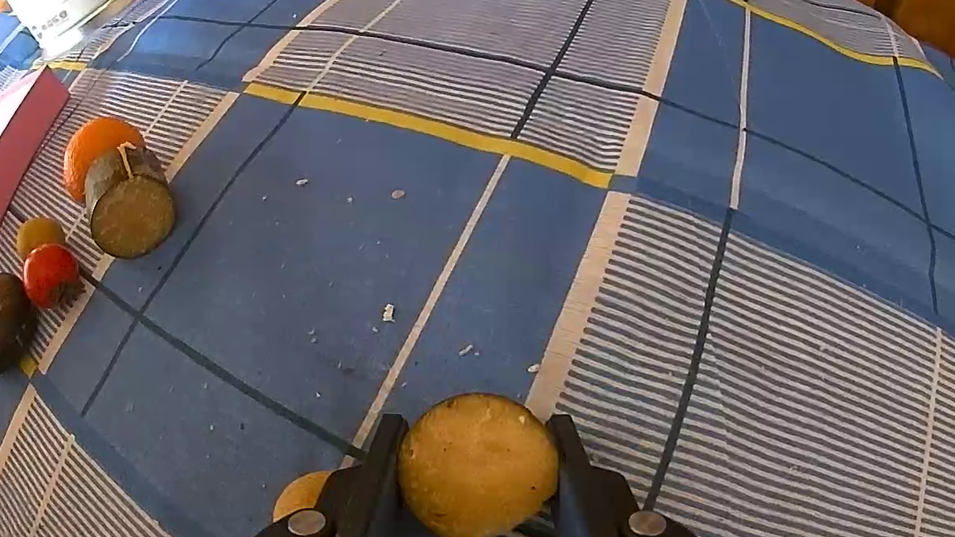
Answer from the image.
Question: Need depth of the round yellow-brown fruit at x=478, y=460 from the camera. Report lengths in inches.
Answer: 3.8 in

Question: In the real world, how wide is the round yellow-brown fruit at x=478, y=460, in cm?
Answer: 3.4 cm

